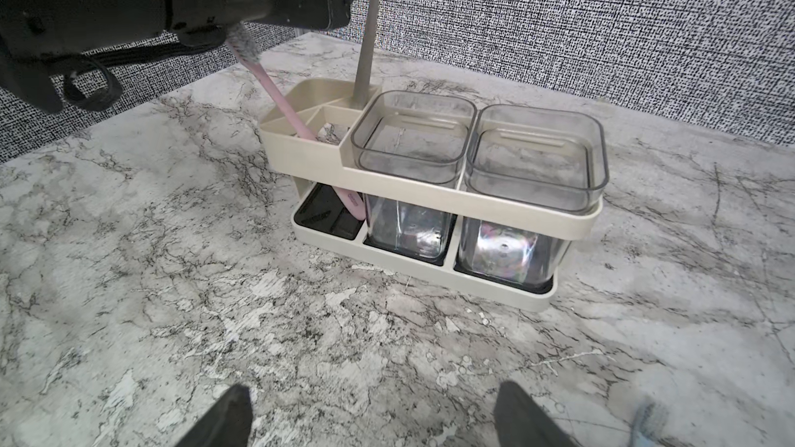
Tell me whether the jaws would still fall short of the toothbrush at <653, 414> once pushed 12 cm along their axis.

no

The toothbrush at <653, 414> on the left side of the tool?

no

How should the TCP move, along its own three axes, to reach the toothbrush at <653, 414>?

right: 16.5 cm, down: 9.7 cm, forward: 6.5 cm

